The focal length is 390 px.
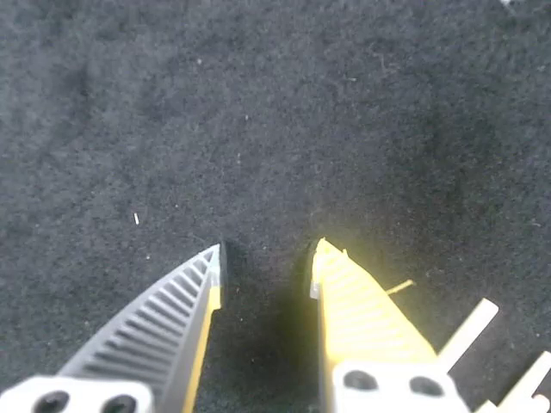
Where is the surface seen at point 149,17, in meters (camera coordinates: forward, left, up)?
(0.106, 0.032, 0.049)

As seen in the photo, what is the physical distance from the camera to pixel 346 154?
0.395 feet

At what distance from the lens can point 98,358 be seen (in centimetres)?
7.8

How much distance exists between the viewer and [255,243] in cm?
12.4

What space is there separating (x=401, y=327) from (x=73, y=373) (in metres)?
0.068

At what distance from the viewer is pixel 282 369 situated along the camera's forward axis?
135mm

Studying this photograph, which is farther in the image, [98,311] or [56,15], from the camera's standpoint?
[98,311]

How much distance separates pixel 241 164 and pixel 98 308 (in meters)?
0.064

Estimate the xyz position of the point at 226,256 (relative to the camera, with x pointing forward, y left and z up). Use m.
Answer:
(0.123, 0.012, -0.018)

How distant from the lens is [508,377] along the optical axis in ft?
0.475

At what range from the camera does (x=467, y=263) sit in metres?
0.133

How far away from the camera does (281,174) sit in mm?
120

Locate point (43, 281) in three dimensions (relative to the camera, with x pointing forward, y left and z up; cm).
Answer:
(12.1, 6.8, -2.5)

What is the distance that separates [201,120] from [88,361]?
6.8 centimetres

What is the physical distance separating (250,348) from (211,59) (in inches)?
3.65

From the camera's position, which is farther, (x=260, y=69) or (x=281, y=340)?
(x=281, y=340)

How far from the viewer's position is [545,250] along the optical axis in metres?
0.134

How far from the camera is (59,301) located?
0.402 ft

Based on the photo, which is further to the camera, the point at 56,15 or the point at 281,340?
the point at 281,340

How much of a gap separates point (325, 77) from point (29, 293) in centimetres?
11.1

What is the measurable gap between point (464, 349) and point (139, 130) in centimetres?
13.3
